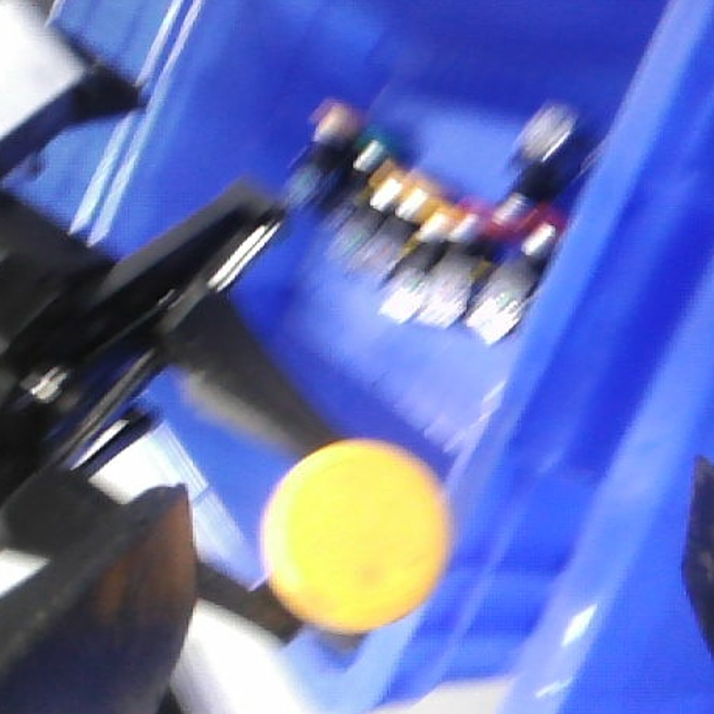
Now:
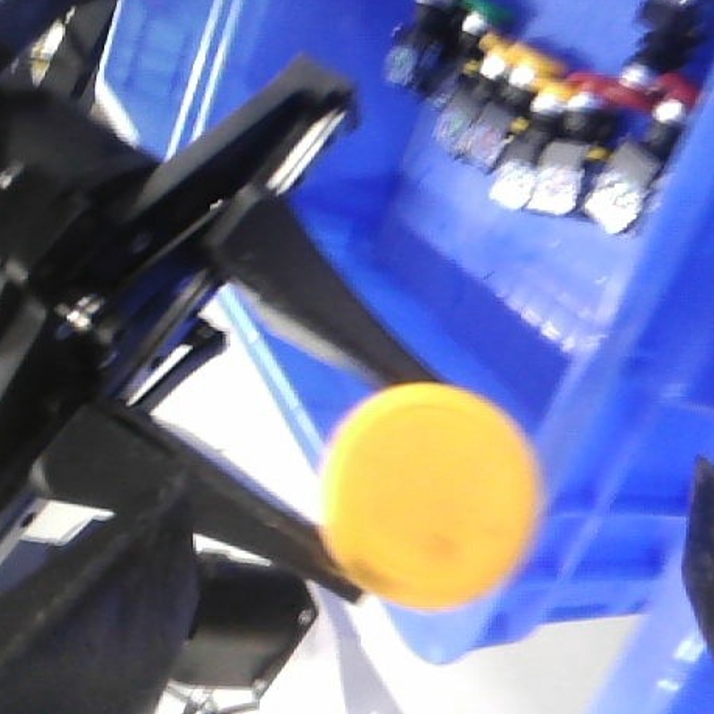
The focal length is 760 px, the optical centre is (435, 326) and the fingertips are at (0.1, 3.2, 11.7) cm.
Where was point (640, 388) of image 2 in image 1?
[521, 463]
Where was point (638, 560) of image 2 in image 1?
[521, 626]
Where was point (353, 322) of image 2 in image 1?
[285, 398]
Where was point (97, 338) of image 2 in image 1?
[57, 406]
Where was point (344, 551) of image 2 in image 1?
[290, 583]
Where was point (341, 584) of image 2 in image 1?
[277, 621]
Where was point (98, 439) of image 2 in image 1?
[52, 498]
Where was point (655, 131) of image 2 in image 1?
[532, 248]
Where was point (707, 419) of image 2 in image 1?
[573, 492]
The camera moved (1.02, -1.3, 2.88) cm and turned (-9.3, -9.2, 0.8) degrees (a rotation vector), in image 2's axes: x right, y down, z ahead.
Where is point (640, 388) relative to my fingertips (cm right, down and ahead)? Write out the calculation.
Same point in image 1: (521, 463)
Lens distortion: small
With the camera's turn undone = (521, 463) rotated by (9.3, 9.2, -0.8) degrees = (647, 338)
Disparity in y = 338 - 388 = -50 px
Pixels from centre = 338 - 326 = 12 px
Depth = (focal length × move down - pixels from centre × move ahead) / disparity = (760 × (-1.3) - 12 × 2.88) / (-50) = (-988 - 34.56) / (-50) = -1022.56 / (-50) = 20.5 cm
Right of the camera = (x - centre x) × depth / focal length = (640 - 435) × 20.5 / 760 = 5.5 cm
Down from the camera = (y - centre y) × depth / focal length = (388 - 326) × 20.5 / 760 = 1.7 cm
From the fingertips = (right, down, depth) - fingertips = (5.5, 1.7, 20.5) - (0.1, 3.2, 11.7) = (5.4, -1.5, 8.8) cm
Is that point where the fingertips would close? no
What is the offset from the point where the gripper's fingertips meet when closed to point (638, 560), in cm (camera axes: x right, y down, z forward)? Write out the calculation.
Same point in image 1: (521, 626)
Lens distortion: small
With the camera's turn undone = (521, 626) rotated by (9.3, 9.2, -0.8) degrees = (644, 496)
Disparity in y = 496 - 560 = -64 px
Pixels from centre = 496 - 326 = 170 px
Depth = (focal length × move down - pixels from centre × move ahead) / disparity = (760 × (-1.3) - 170 × 2.88) / (-64) = (-988 - 489.6) / (-64) = -1477.6 / (-64) = 23.1 cm
Right of the camera = (x - centre x) × depth / focal length = (638 - 435) × 23.1 / 760 = 6.2 cm
Down from the camera = (y - centre y) × depth / focal length = (560 - 326) × 23.1 / 760 = 7.1 cm
From the fingertips = (right, down, depth) - fingertips = (6.2, 7.1, 23.1) - (0.1, 3.2, 11.7) = (6.1, 3.9, 11.4) cm
Is that point where the fingertips would close? no
